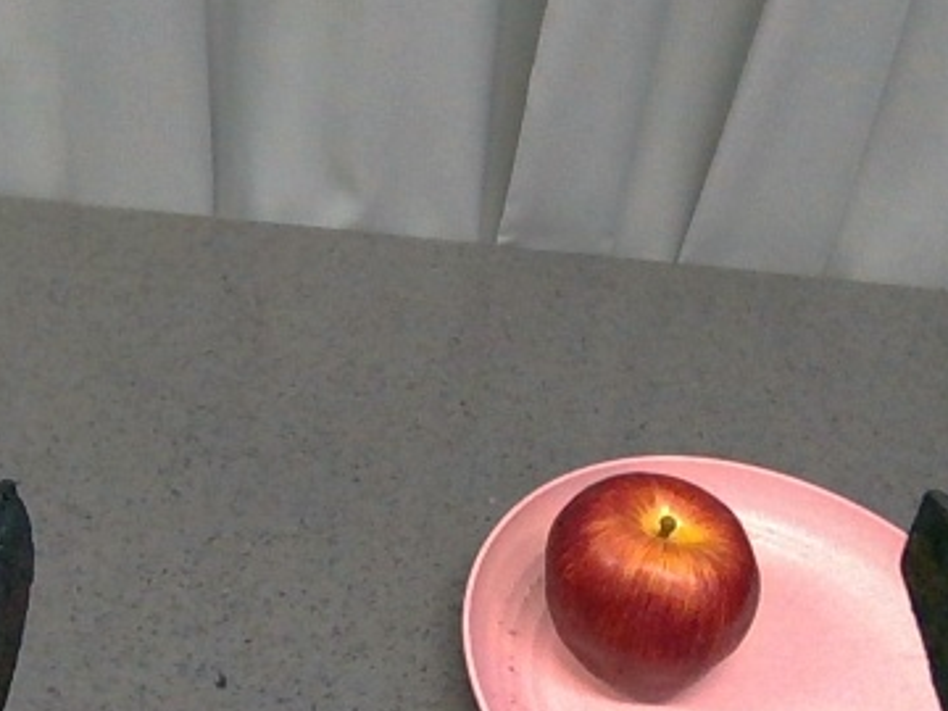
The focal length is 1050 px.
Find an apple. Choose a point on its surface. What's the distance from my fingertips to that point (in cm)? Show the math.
Where the fingertips would meet: pixel (466, 525), depth ≈ 10.2 cm
Apple: pixel (654, 578), depth ≈ 37.9 cm
Ahead = object depth - fingertip depth = 37.9 - 10.2 = 27.7 cm
Right of the fingertips ≈ 9.6 cm
Down from the fingertips ≈ 6.9 cm
Distance = √(ahead² + right² + down²) = √(27.7² + 9.6² + 6.9²) = 30.1 cm
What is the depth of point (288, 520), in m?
0.498
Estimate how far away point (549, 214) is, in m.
0.712
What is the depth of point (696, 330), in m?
0.663
